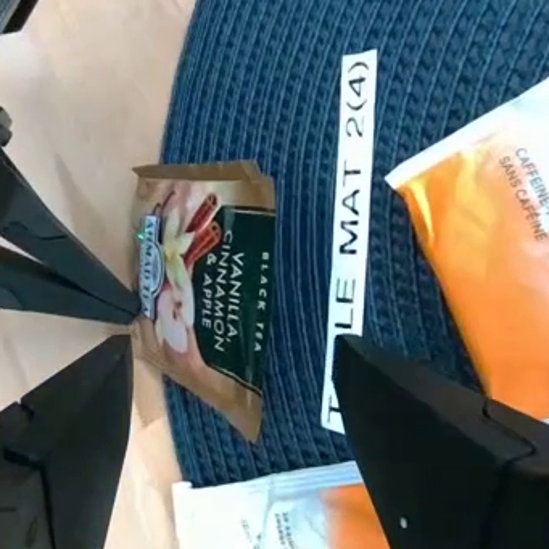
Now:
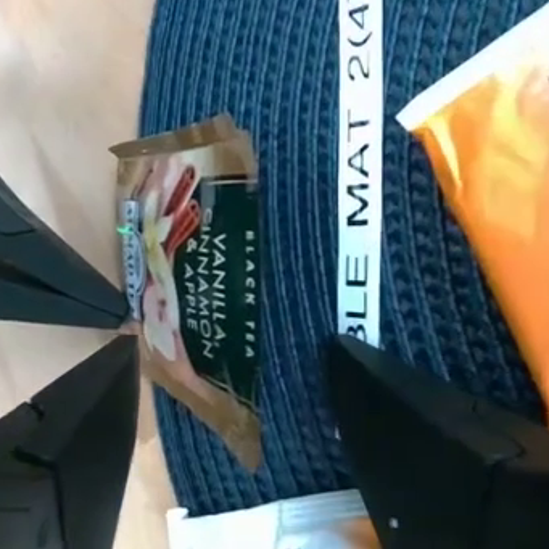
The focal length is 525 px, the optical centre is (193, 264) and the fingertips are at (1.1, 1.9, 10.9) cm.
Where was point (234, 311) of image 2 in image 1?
[247, 314]
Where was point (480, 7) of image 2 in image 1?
[451, 92]
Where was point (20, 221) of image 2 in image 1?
[54, 227]
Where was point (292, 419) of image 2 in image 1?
[286, 408]
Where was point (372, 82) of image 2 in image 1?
[365, 140]
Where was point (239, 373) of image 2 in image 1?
[248, 364]
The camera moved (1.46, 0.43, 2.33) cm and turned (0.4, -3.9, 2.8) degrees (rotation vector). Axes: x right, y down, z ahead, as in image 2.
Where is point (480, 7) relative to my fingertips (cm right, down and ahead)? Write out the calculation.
Match in image 1: (451, 92)
Lens distortion: small
Corrected for the turn = (451, 92) rotated by (-0.4, 3.9, -2.8) degrees = (487, 76)
Disparity in y = 76 - 7 = 69 px
Pixels from centre = 76 - 264 = -188 px
Depth = (focal length · move down - pixels from centre · move ahead) / disparity = (525 · 0.43 - (-188) · 2.33) / 69 = (225.75 - (-438.04)) / 69 = 663.79 / 69 = 9.6 cm
Right of the camera = (x - centre x) · depth / focal length = (480 - 193) · 9.6 / 525 = 5.2 cm
Down from the camera = (y - centre y) · depth / focal length = (7 - 264) · 9.6 / 525 = -4.7 cm
Offset = (right, down, depth) - fingertips = (5.2, -4.7, 9.6) - (1.1, 1.9, 10.9) = (4.1, -6.6, -1.3) cm
Between the fingers? no
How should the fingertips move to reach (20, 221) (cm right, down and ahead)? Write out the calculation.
Match in image 1: (54, 227)
Lens distortion: small
Corrected for the turn = (54, 227) rotated by (-0.4, 3.9, -2.8) degrees = (90, 237)
Disparity in x = 90 - 20 = 70 px
Pixels from centre = 90 - 193 = -103 px
Depth = (focal length · move right - pixels from centre · move ahead) / disparity = (525 · 1.46 - (-103) · 2.33) / 70 = (766.5 - (-239.99)) / 70 = 1006.49 / 70 = 14.4 cm
Right of the camera = (x - centre x) · depth / focal length = (20 - 193) · 14.4 / 525 = -4.7 cm
Down from the camera = (y - centre y) · depth / focal length = (221 - 264) · 14.4 / 525 = -1.2 cm
Offset = (right, down, depth) - fingertips = (-4.7, -1.2, 14.4) - (1.1, 1.9, 10.9) = (-5.8, -3.1, 3.5) cm
Between the fingers? no
